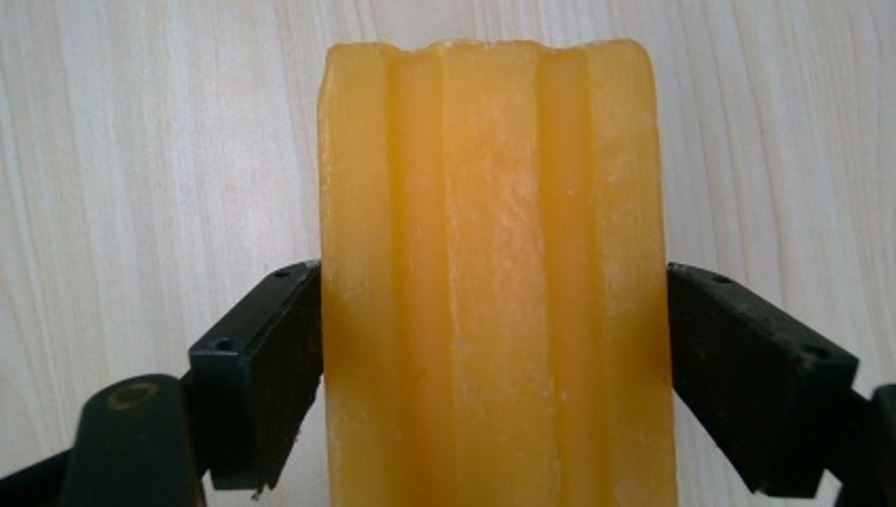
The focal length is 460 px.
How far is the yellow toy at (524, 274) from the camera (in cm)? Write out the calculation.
Physical size ≈ 6.2 cm
Edge pixels: (322, 281), (664, 270)
Size in the image = √((664 - 322)² + (281 - 270)²) = 342 px
Distance = focal length · physical size / size in the image = 460 · 6.2 / 342 = 8.3 cm
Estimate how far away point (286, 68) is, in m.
0.176
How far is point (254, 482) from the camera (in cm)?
6.9
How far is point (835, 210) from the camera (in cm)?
17.9
